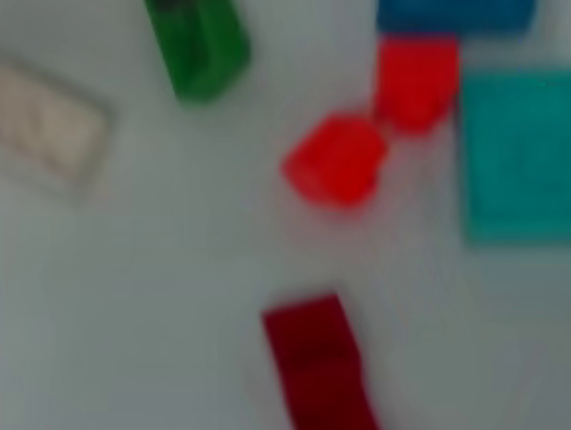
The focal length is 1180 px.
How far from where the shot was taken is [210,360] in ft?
0.78

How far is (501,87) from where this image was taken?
9.65 inches

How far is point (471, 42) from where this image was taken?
25.9cm

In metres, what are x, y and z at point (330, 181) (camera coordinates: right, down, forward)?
(0.009, -0.007, 0.238)

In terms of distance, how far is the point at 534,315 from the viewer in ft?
0.79

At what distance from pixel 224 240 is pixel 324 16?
0.05m

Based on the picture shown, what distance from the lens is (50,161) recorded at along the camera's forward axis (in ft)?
0.81

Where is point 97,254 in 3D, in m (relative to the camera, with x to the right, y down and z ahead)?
(-0.039, 0.008, 0.243)

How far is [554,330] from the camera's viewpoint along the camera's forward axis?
239 millimetres

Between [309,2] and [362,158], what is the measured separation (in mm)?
43

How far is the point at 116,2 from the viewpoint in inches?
10.28

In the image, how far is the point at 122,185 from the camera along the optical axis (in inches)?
9.77

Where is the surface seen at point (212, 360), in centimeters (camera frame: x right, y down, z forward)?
(-1.5, 2.9, 23.7)

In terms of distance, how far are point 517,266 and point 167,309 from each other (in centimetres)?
7.2

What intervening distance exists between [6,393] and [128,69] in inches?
2.89

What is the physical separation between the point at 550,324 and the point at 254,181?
0.07 m

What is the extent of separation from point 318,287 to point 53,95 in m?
0.07

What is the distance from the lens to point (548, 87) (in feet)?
0.80
